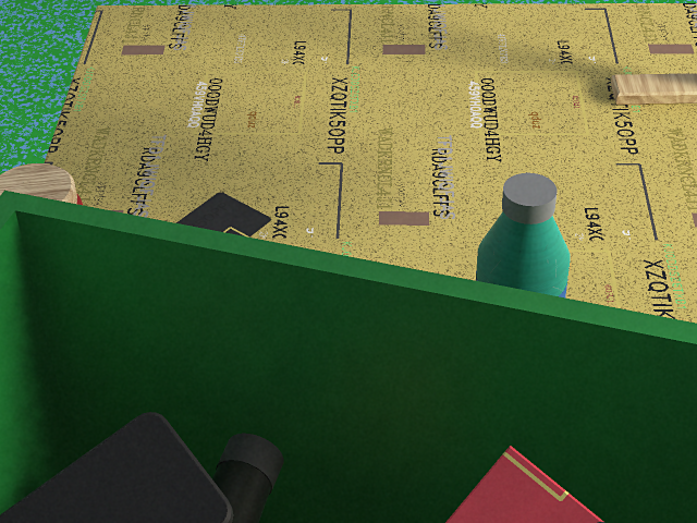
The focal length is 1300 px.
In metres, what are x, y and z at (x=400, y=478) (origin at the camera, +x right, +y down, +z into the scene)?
(0.027, 0.114, 0.678)

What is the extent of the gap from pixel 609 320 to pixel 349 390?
142 mm

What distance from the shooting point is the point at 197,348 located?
0.658m

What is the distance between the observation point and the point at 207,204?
3.216 ft

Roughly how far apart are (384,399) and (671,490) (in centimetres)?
14.3

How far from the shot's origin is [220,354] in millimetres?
656

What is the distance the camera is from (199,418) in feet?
2.286

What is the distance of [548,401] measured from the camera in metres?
0.607

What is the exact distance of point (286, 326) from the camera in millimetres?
627

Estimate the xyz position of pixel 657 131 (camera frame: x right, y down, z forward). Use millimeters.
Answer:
(246, -104, 1040)

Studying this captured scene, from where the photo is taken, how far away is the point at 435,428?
2.111 ft

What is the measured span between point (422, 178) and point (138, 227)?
16.28 inches

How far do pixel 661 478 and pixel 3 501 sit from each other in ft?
1.103

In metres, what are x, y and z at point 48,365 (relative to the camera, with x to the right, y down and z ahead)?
(-0.163, 0.056, 0.700)

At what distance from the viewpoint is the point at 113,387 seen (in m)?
0.702

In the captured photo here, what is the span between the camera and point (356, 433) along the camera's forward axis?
66.4 centimetres
